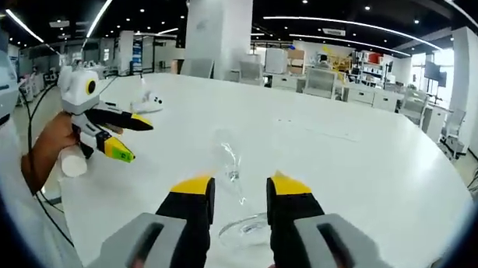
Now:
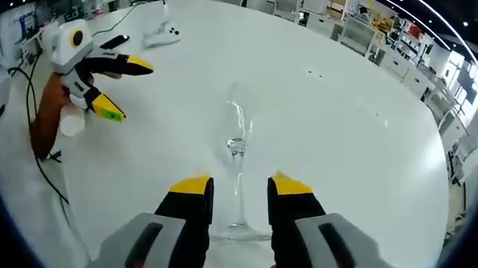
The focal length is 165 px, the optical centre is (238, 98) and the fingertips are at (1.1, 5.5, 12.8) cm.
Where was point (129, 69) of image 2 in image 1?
[132, 124]
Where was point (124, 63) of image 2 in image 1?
[128, 118]
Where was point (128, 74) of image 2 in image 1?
[130, 128]
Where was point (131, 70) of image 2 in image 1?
[134, 125]
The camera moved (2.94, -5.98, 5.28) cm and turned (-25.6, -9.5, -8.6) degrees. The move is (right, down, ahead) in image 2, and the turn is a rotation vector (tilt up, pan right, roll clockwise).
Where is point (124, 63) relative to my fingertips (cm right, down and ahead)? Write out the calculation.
Match in image 1: (128, 118)
Lens distortion: too large to triangulate
Depth by eye ≈ 21.8 cm
Right of the camera ≈ -18.7 cm
Down from the camera ≈ -5.7 cm
From the fingertips = (right, down, depth) − fingertips = (-18.7, -5.7, 21.8) − (1.1, 5.5, 12.8) = (-19.8, -11.2, 9.0) cm
Is that point where the fingertips would close? no
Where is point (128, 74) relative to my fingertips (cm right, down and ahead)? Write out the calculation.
Match in image 1: (130, 128)
Lens distortion: too large to triangulate
Depth by eye ≈ 22.7 cm
Right of the camera ≈ -18.3 cm
Down from the camera ≈ -4.0 cm
From the fingertips = (right, down, depth) − fingertips = (-18.3, -4.0, 22.7) − (1.1, 5.5, 12.8) = (-19.4, -9.5, 9.9) cm
Is that point where the fingertips would close? no
